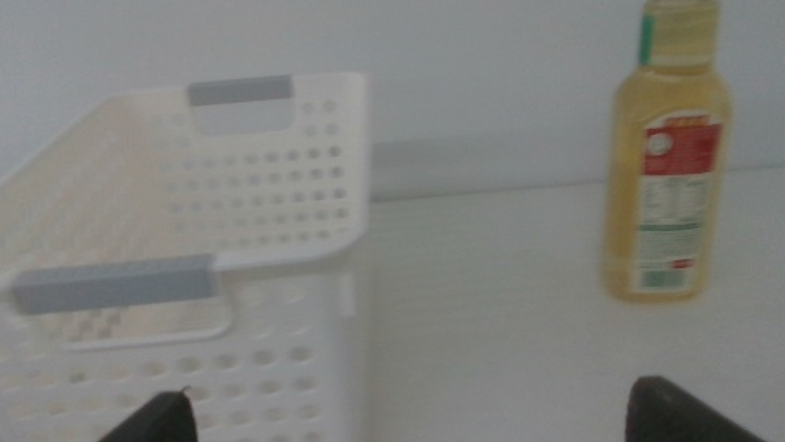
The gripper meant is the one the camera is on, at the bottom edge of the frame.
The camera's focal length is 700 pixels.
Query: Q: in the gripper's own frame, how should the end effector translate to align with the yellowish bottle?
Result: Shift it 153 mm right and 13 mm up.
Query: the depth at the yellowish bottle?
Result: Roughly 392 mm.
